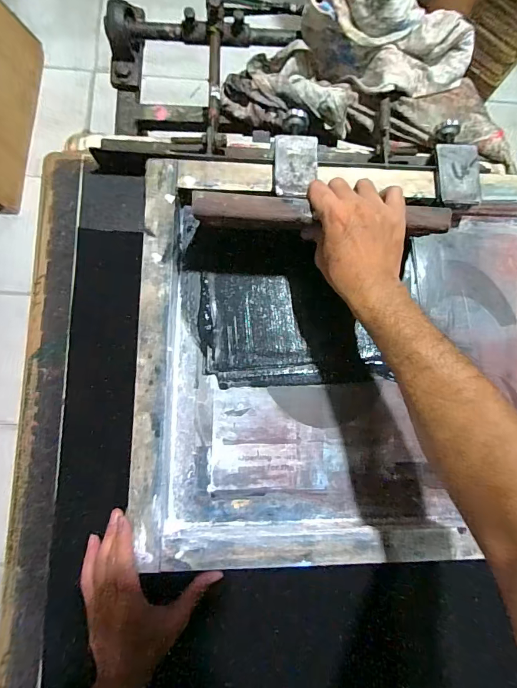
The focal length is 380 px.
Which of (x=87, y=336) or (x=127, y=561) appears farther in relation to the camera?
(x=87, y=336)

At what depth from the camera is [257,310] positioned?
0.489 metres

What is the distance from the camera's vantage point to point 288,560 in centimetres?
42.1

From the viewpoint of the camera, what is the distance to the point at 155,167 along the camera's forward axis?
476 mm

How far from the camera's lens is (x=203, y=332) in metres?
0.484

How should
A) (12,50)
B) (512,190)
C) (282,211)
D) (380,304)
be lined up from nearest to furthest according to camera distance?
(380,304)
(282,211)
(512,190)
(12,50)

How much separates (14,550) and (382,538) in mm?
418

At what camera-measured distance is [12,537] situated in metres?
0.465

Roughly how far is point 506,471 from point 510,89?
170.4cm

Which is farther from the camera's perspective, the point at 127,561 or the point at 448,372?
the point at 127,561

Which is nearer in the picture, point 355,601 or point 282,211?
point 282,211

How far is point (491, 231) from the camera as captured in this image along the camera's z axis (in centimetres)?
50.2

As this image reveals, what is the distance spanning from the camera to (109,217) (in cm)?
51.4

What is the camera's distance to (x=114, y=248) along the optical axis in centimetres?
51.4

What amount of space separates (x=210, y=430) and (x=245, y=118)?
426 millimetres

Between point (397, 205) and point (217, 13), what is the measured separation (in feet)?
1.175

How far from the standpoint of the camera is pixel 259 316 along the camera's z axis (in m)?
0.488

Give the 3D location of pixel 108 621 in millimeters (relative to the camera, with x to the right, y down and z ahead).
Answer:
(-150, 282, 408)

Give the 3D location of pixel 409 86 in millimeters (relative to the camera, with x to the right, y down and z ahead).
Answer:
(202, -342, 491)

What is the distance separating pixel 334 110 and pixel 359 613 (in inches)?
26.08

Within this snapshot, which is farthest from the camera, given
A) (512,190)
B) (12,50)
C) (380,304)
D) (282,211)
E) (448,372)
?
(12,50)

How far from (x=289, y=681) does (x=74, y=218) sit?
2.091 feet

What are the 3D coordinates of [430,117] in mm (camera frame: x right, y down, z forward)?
(233, -305, 495)
